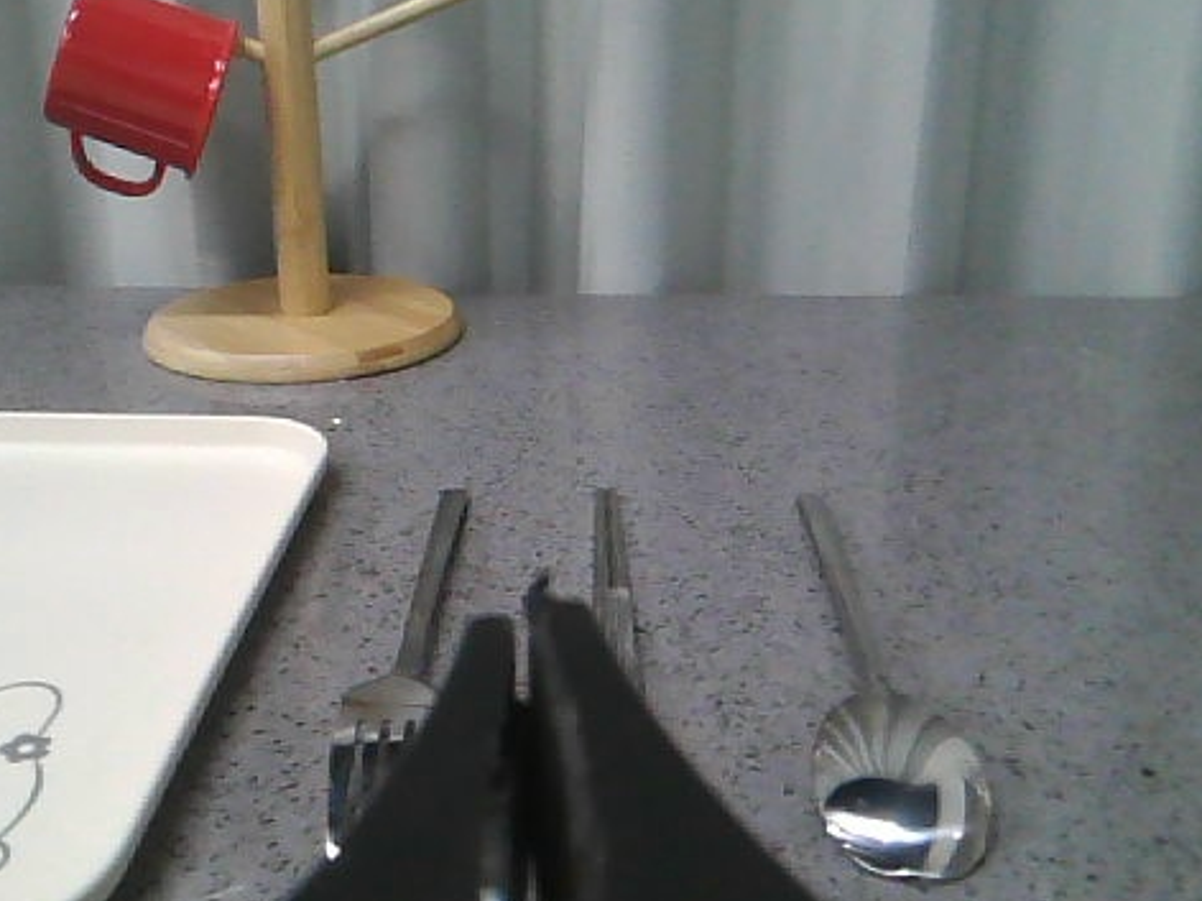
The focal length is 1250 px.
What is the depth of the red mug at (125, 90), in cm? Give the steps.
Actual size ≈ 6.9 cm
Opposite edges: (51, 67), (214, 119)
Apparent size = √((214 - 51)² + (119 - 67)²) = 171 px
Distance = focal length × actual size / apparent size = 1250 × 6.9 / 171 = 50.4 cm
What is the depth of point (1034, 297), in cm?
67.1
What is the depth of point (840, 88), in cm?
64.4
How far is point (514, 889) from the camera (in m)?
0.071
